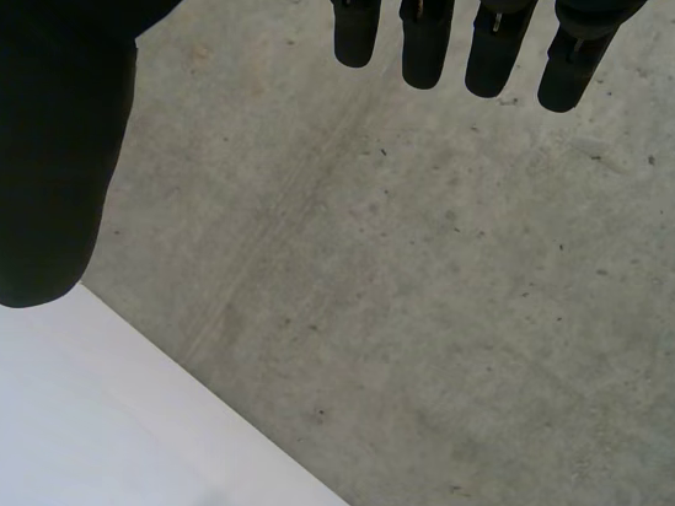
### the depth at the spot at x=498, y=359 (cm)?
It's roughly 62.9 cm from the lens.

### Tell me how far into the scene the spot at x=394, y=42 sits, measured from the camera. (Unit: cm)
About 68.4 cm.

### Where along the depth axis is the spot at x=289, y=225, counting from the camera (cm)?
About 70.0 cm from the camera.

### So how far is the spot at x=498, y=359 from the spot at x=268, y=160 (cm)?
It's about 42.3 cm.

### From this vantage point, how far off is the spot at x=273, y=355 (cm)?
Estimated at 69.4 cm.

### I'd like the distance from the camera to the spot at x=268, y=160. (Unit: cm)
About 71.3 cm.

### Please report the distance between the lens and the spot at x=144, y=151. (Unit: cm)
Somewhere near 75.7 cm.

